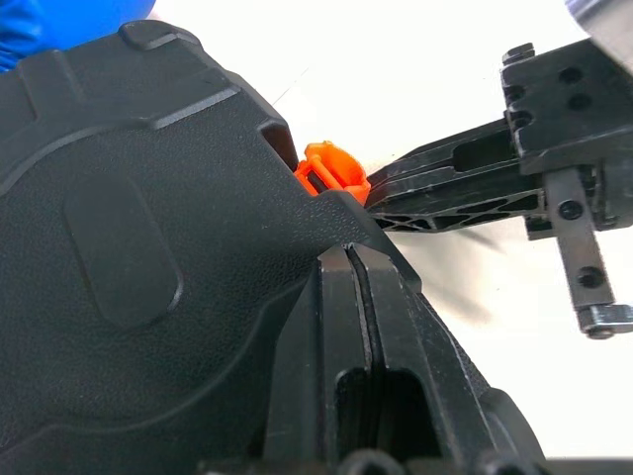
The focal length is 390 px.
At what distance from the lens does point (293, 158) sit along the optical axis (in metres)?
0.14

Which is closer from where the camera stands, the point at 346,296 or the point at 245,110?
the point at 346,296

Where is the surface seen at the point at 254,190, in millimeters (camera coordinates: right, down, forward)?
(-19, -15, 118)

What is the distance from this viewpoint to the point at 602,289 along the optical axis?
10.5 centimetres

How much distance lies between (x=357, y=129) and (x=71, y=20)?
144 mm

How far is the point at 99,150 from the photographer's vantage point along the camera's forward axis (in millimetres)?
125

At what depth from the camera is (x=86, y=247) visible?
10.6 centimetres

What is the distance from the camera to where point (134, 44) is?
165 mm

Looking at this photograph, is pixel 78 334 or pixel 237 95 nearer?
pixel 78 334

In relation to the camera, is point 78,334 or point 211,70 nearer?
point 78,334

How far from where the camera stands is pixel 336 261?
0.264 feet

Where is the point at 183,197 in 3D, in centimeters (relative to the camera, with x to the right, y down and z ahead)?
(-3.9, -1.2, 11.6)

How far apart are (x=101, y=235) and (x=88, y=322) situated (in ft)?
0.08

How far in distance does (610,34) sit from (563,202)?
0.04 m

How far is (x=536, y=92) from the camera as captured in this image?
12.1cm

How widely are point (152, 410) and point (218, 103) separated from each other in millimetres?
101

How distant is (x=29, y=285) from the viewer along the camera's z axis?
0.340ft
